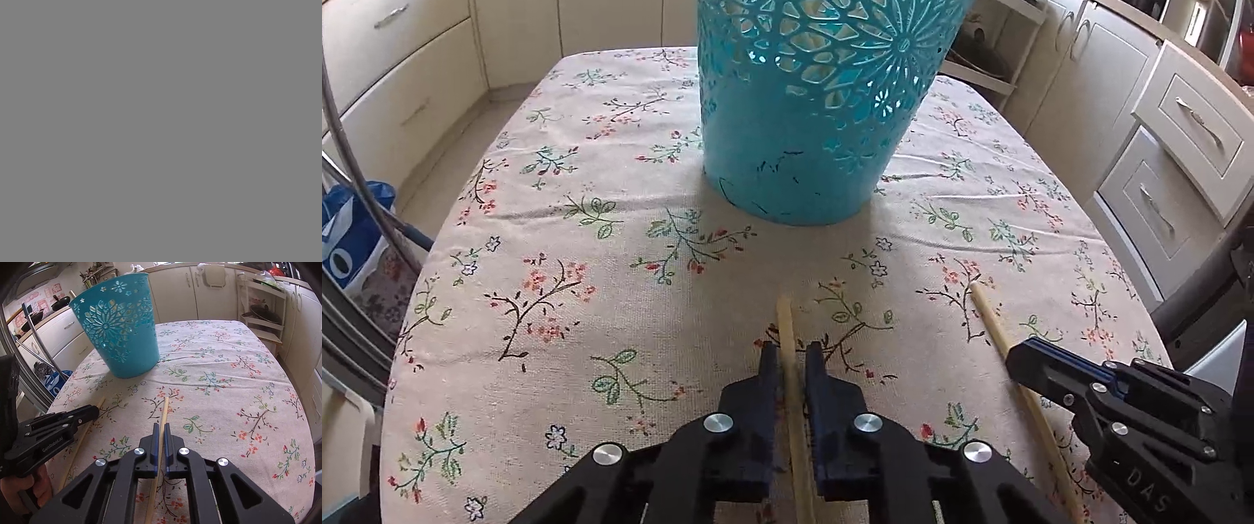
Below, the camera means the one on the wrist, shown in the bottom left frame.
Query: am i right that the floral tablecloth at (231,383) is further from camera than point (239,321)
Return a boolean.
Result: false
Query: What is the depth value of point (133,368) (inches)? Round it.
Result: about 8in
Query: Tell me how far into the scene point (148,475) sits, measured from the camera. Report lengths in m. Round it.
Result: about 0.06m
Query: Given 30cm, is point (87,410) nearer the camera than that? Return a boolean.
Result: true
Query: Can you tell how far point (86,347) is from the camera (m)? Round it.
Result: about 1.11m
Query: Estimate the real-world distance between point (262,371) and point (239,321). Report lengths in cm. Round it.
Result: about 102cm
